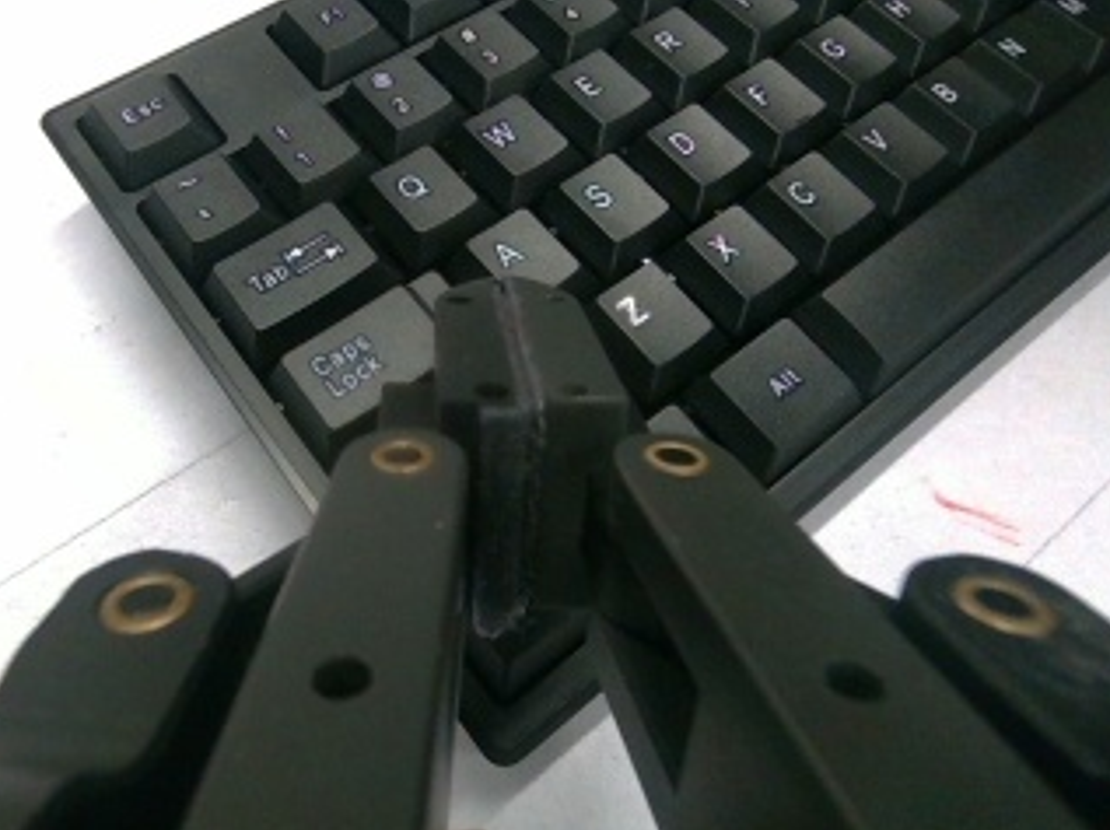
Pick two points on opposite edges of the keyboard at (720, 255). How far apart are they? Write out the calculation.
Actual size ≈ 15.9 cm
Edges: (131, 255), (1101, 255)
Size in pixels = 1101 - 131 = 970 px
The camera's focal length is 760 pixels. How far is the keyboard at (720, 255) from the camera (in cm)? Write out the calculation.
Distance = focal length * actual size / size in pixels = 760 * 15.9 / 970 = 12.5 cm
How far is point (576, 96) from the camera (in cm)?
12.8
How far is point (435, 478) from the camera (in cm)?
7.3
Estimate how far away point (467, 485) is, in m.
0.074
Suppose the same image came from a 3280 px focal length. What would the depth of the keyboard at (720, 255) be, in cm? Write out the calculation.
Distance = focal length * actual size / size in pixels = 3280 * 15.9 / 970 = 53.8 cm
